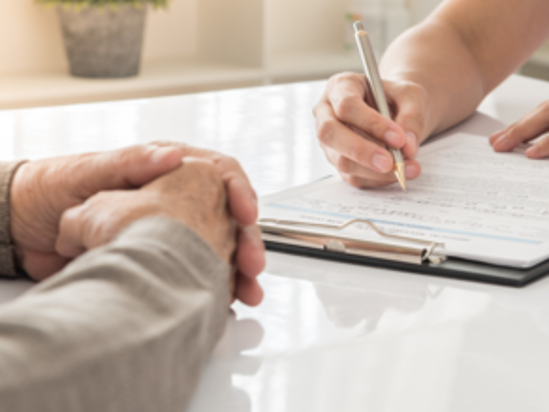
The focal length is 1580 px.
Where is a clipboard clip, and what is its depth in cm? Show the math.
Location: (352, 241)
Edges: (258, 224), (444, 254)
Size in pixels = √((444 − 258)² + (254 − 224)²) = 188 px
Actual size ≈ 12.0 cm
Distance from the camera = focal length × actual size / size in pixels = 1580 × 12.0 / 188 = 100.9 cm
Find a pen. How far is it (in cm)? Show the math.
Location: (378, 93)
Edges: (358, 21), (405, 189)
Size in pixels = √((405 − 358)² + (189 − 21)²) = 174 px
Actual size ≈ 13.2 cm
Distance from the camera = focal length × actual size / size in pixels = 1580 × 13.2 / 174 = 119.9 cm
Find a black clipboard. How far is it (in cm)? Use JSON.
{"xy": [536, 269], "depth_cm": 96.8}
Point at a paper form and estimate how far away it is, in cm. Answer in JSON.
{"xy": [502, 198], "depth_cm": 108.4}
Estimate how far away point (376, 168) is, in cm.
110.0
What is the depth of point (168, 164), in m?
0.929
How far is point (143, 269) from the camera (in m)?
0.816
